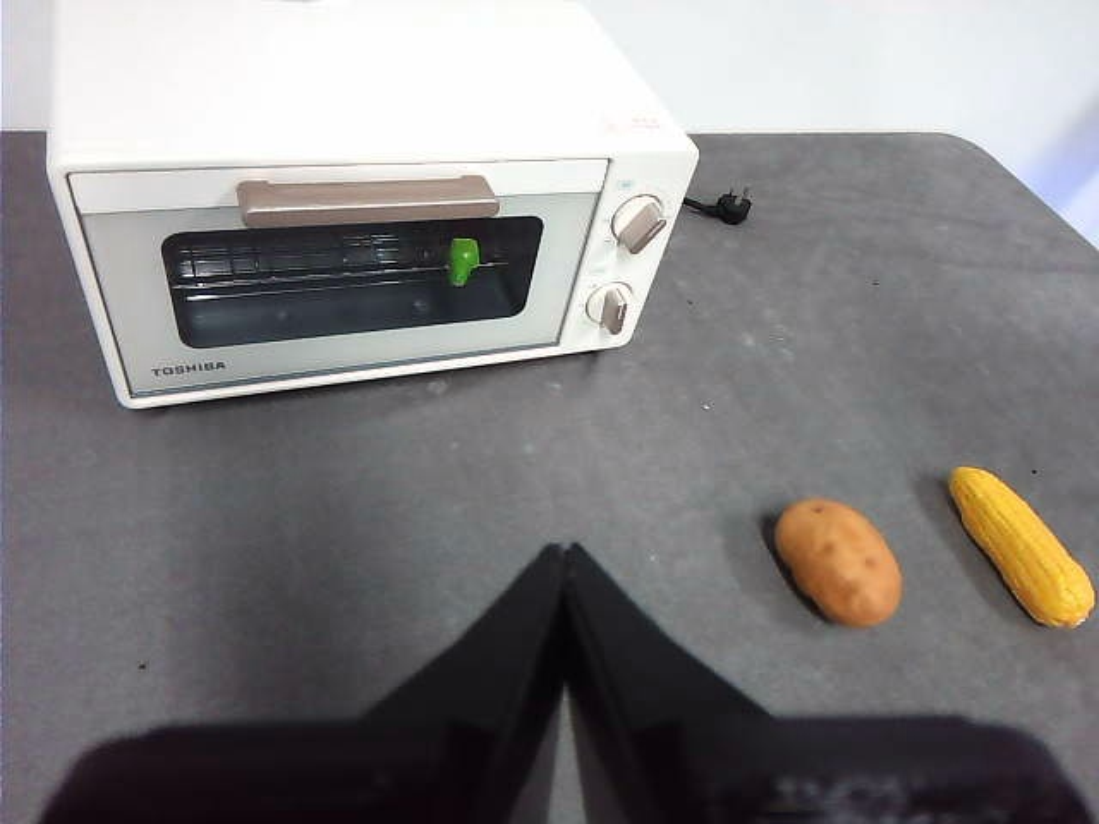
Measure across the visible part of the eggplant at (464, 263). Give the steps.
True size: about 3.2 cm
Opposite edges: (464, 237), (464, 284)
Size in the image = 284 - 237 = 47 px
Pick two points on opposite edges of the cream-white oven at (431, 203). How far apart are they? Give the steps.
True size: about 35.1 cm
Opposite edges: (59, 203), (679, 203)
Size in the image = 679 - 59 = 620 px
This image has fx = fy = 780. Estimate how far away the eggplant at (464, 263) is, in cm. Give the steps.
Depth = focal length * true size / size in the image = 780 * 3.2 / 47 = 53.1 cm
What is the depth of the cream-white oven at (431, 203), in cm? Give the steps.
Depth = focal length * true size / size in the image = 780 * 35.1 / 620 = 44.2 cm
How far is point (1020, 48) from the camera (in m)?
1.024
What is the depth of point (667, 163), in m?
0.493
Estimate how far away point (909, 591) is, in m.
0.558
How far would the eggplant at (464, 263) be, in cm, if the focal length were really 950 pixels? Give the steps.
Depth = focal length * true size / size in the image = 950 * 3.2 / 47 = 64.7 cm
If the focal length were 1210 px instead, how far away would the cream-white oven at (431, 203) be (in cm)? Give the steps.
Depth = focal length * true size / size in the image = 1210 * 35.1 / 620 = 68.5 cm
